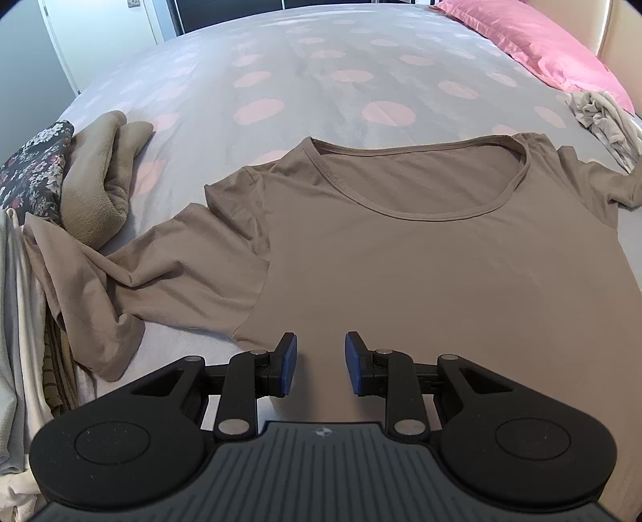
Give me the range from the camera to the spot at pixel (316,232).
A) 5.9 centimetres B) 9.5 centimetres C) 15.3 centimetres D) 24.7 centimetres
D)
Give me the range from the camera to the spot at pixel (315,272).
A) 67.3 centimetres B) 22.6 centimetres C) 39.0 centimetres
B)
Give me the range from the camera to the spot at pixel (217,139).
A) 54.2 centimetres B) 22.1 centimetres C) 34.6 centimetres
C)
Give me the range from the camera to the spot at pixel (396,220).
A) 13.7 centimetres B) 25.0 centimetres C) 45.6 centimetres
B)
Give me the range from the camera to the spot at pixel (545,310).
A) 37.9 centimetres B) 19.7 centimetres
B)
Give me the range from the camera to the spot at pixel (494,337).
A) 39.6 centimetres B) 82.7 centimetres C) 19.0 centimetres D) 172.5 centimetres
C)
